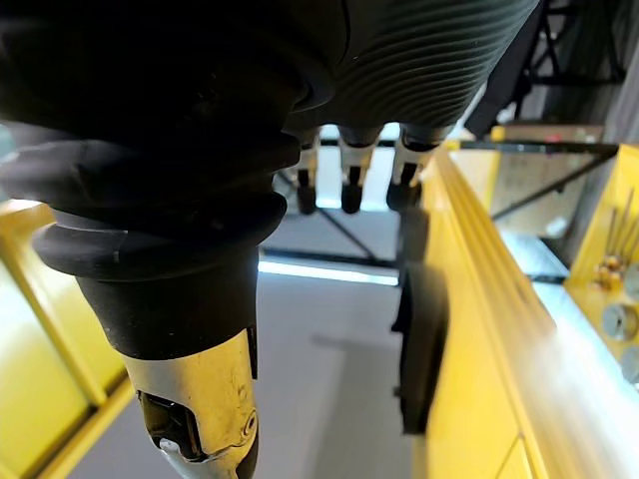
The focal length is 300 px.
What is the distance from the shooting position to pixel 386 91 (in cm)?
7.4

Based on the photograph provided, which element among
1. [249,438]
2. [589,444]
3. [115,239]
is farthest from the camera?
[589,444]

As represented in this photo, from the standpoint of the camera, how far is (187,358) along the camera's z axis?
6.2 cm

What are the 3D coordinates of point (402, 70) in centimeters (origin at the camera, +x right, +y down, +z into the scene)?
(1.9, -4.0, 6.7)

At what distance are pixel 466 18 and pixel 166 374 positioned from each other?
3.63 inches

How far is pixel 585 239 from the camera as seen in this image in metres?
0.81

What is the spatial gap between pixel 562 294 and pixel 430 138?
0.97m

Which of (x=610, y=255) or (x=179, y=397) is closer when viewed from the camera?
(x=179, y=397)

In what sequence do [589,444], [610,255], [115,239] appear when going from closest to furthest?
1. [115,239]
2. [589,444]
3. [610,255]

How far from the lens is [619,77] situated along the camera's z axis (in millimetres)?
1017

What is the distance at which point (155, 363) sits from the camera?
0.199ft

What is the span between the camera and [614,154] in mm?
811

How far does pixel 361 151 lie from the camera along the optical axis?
132 mm

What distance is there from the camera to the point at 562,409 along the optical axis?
0.466ft

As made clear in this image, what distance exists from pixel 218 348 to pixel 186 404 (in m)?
0.01

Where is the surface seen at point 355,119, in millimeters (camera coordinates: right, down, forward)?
(11, -37, 85)

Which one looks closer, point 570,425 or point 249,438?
point 249,438

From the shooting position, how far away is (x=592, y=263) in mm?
781

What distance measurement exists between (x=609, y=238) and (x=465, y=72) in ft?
3.16

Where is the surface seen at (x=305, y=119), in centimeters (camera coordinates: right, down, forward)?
(-0.4, -3.7, 8.5)

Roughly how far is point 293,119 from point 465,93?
0.04m

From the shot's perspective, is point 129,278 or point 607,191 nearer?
point 129,278
